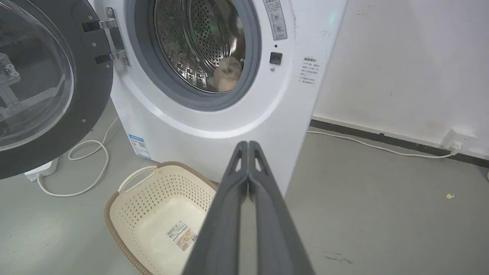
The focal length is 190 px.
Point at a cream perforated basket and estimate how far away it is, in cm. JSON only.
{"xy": [155, 213], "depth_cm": 60.0}
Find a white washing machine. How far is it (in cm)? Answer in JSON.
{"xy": [194, 109], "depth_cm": 52.7}
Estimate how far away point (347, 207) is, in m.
0.650
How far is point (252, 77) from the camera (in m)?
0.408
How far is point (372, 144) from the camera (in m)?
0.911
